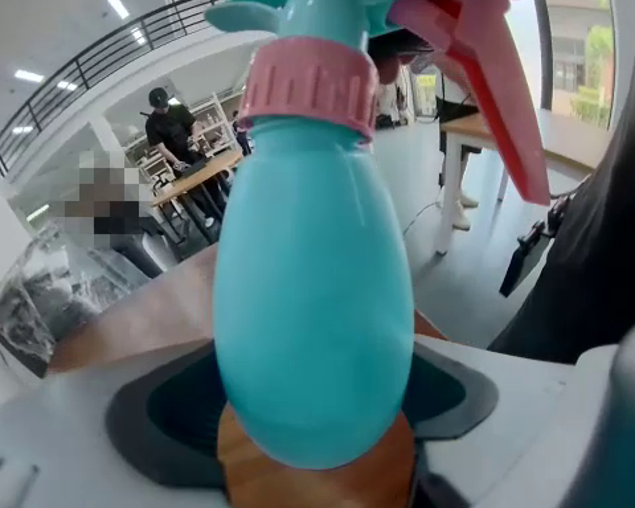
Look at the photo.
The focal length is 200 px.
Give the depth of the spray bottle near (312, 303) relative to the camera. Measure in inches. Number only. 1.7
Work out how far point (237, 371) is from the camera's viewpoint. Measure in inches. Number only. 2.0
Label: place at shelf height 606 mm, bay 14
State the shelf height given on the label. 606 mm
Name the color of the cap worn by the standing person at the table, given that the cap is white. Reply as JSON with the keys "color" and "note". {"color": "black", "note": "The cap is black, not white."}
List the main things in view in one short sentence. A spray bottle, wooden-topped tables, a few people, shelves, a railing and clear plastic are in view.
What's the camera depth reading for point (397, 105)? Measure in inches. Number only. 127.2
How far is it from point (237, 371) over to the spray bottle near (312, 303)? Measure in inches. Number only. 1.3
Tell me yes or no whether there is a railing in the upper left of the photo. Yes, a dark railing.
